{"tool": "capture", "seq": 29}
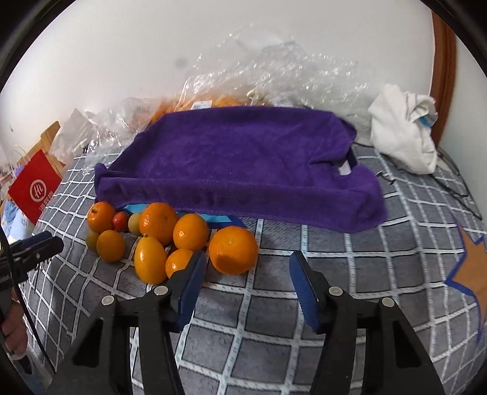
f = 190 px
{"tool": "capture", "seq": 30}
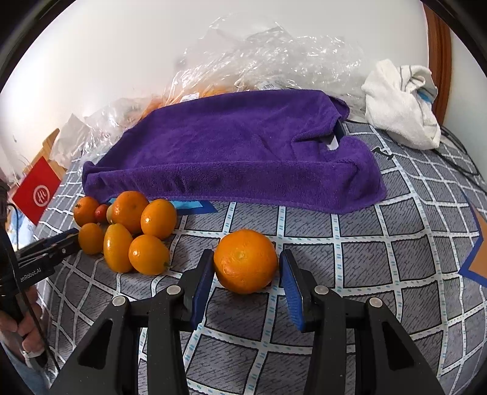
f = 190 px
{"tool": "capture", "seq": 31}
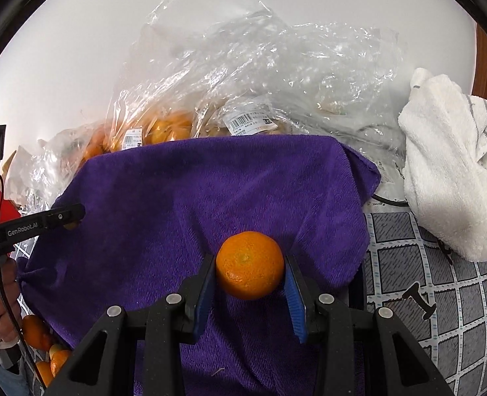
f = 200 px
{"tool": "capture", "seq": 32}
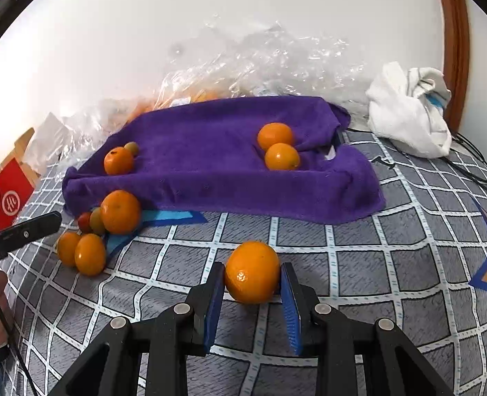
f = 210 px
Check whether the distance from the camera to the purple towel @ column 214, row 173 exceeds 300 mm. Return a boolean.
false
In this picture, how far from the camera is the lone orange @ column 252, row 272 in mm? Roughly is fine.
103 mm
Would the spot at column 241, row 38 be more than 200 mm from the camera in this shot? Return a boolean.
true
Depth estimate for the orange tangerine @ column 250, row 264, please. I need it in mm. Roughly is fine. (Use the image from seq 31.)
102 mm
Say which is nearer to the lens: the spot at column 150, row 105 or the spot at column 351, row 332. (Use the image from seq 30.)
the spot at column 351, row 332
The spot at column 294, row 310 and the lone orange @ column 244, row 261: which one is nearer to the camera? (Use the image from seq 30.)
the spot at column 294, row 310
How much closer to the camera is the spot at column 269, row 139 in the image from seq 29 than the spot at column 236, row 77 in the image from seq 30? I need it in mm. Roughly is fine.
66 mm
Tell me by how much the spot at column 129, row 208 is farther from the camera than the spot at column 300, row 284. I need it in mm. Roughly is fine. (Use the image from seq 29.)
113 mm
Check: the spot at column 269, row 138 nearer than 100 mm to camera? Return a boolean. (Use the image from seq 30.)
false
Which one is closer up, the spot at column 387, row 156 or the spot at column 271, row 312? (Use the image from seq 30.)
the spot at column 271, row 312
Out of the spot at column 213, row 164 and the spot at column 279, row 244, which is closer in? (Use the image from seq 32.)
the spot at column 279, row 244
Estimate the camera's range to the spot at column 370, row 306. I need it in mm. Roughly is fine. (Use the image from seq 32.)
99 mm
